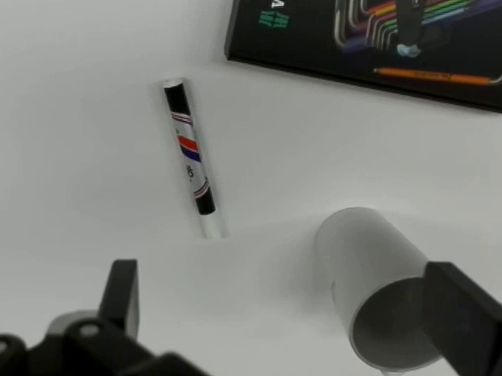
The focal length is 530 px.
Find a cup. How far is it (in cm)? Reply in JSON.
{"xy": [373, 263], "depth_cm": 38.3}
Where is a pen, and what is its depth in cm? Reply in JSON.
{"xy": [172, 85], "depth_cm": 41.8}
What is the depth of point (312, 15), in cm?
37.4
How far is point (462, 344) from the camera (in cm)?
13.7
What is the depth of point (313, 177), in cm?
46.2
